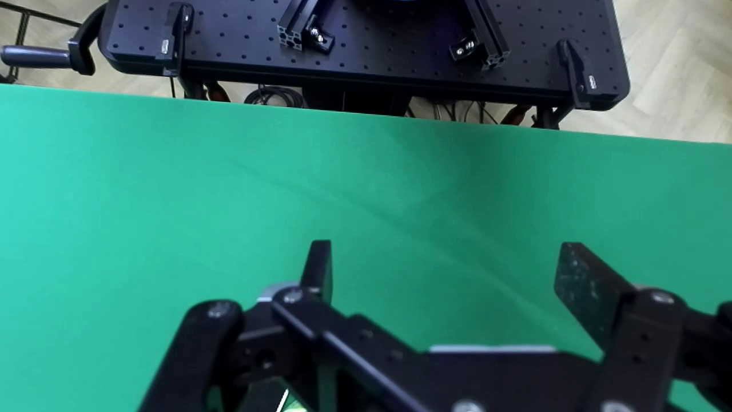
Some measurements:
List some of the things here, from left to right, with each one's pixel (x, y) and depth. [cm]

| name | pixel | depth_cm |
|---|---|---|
| black clamp | [178, 23] | 50.9 |
| black aluminum profile | [298, 27] | 51.2 |
| black perforated metal platform | [401, 47] | 54.1 |
| black aluminum profile | [486, 40] | 52.0 |
| black clamp | [582, 80] | 52.2 |

